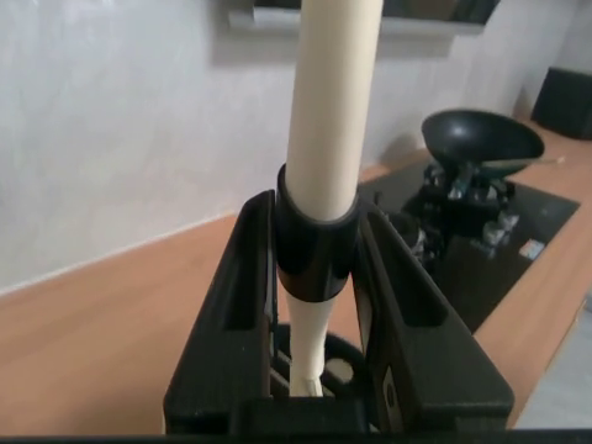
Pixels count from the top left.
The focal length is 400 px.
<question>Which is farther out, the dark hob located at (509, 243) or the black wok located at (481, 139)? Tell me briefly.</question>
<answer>The black wok, I'd say.</answer>
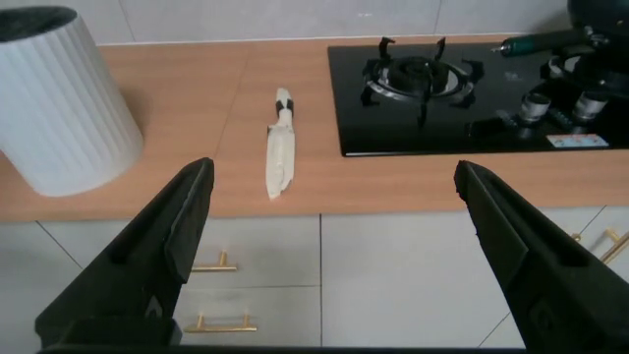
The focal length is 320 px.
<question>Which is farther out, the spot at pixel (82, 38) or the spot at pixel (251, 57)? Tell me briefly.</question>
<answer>The spot at pixel (251, 57), I'd say.</answer>
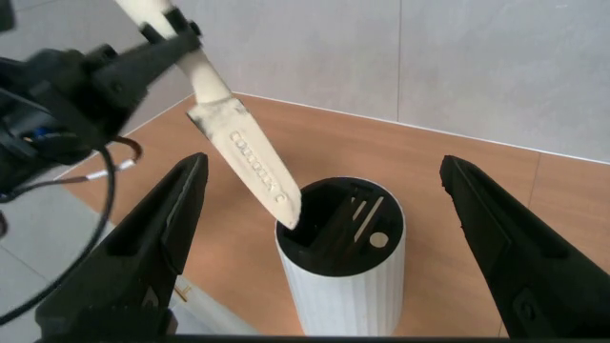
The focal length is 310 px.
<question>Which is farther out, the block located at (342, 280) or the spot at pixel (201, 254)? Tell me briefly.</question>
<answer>The spot at pixel (201, 254), I'd say.</answer>
